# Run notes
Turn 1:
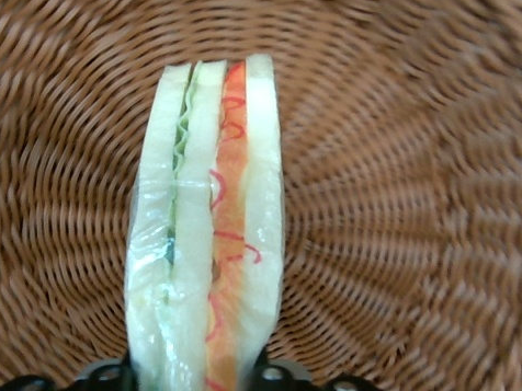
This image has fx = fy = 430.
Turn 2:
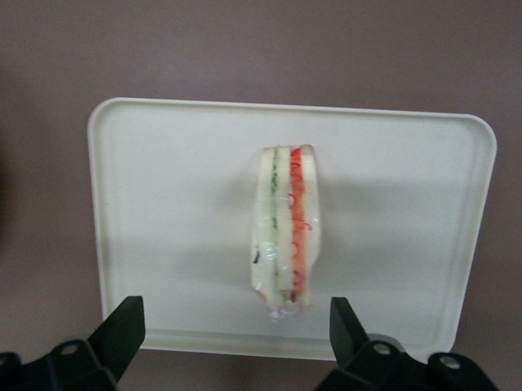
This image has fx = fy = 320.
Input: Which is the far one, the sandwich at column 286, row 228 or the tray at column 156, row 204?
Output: tray
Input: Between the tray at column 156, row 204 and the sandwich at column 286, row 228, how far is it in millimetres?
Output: 143
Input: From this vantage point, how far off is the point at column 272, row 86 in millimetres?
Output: 290
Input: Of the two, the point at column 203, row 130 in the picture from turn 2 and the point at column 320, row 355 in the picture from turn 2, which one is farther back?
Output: point at column 320, row 355 in the picture from turn 2
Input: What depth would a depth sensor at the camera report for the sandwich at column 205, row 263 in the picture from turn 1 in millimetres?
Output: 129
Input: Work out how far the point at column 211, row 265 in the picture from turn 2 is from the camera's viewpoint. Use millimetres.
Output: 332
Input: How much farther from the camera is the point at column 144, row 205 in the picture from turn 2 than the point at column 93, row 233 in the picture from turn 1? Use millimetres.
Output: 101
